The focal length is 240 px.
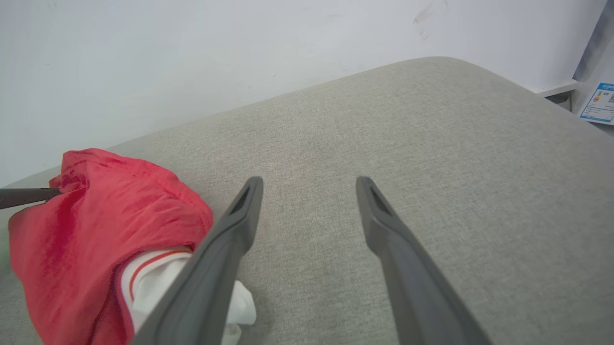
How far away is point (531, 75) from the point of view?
640mm

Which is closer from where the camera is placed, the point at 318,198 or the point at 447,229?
the point at 447,229

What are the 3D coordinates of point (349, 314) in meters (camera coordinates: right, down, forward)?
(0.029, 0.095, 0.150)

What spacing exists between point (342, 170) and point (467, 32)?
586mm

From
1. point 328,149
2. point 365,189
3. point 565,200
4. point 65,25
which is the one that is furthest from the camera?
point 65,25

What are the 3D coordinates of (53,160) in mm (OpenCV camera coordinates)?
(-737, -25, 652)

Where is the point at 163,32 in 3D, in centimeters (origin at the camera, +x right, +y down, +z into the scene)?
(-30.2, -29.3, 48.9)

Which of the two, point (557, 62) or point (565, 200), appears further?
point (557, 62)

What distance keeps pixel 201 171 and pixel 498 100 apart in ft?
1.210

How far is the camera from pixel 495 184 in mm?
191

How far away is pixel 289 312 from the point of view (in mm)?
158

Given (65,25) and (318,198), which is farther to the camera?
(65,25)

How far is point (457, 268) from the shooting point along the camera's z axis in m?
0.155

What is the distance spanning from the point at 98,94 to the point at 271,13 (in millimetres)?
463

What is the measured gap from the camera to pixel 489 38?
566mm

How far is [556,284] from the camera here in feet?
0.443

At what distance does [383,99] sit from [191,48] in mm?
447

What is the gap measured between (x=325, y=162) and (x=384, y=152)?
0.200 ft

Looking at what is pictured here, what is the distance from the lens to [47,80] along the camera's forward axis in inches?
20.33

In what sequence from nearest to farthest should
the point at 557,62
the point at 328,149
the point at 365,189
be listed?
the point at 365,189 < the point at 328,149 < the point at 557,62

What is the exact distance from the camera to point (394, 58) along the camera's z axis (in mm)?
576

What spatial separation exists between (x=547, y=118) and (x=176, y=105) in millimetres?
693

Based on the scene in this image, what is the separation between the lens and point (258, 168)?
0.861 feet
